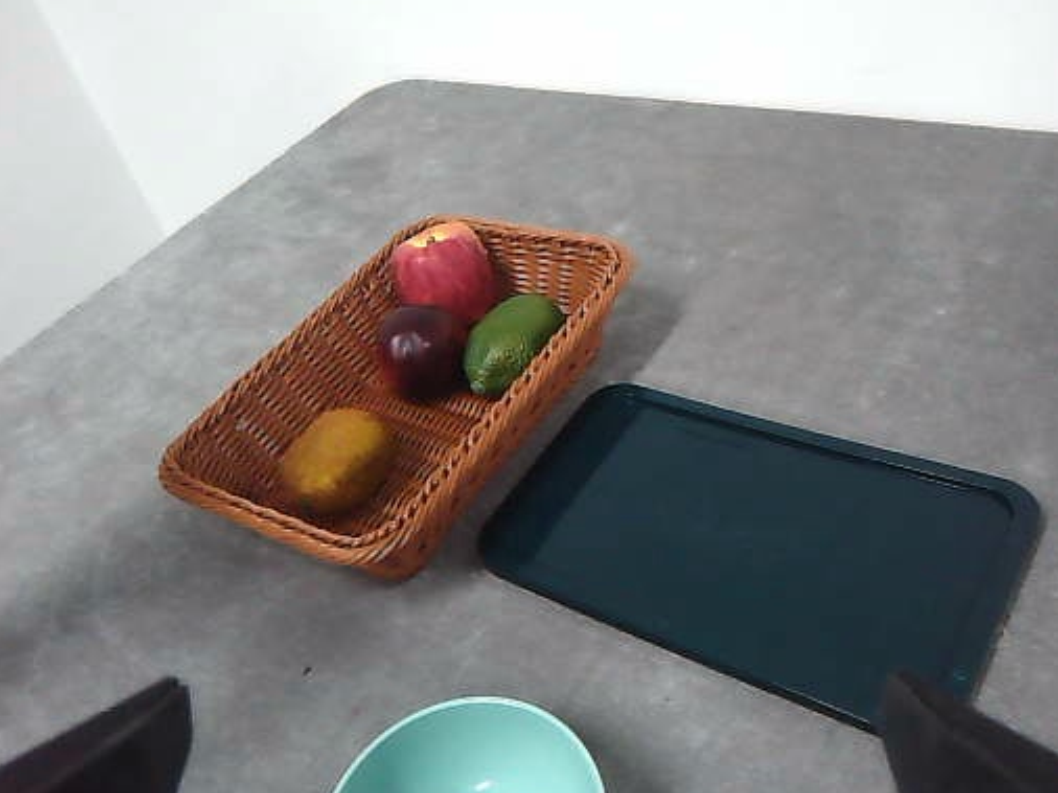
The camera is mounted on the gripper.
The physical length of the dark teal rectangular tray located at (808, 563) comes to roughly 27 cm.
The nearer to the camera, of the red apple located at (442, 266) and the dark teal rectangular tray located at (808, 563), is the dark teal rectangular tray.
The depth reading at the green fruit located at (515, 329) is 59 cm.
